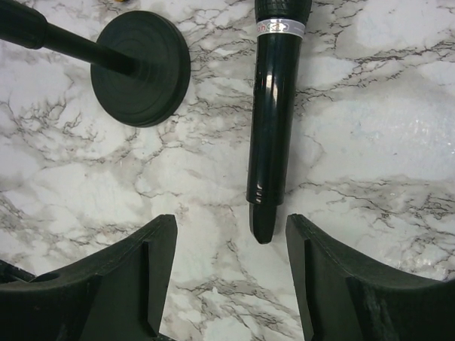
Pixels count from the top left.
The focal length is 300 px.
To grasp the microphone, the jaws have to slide right.
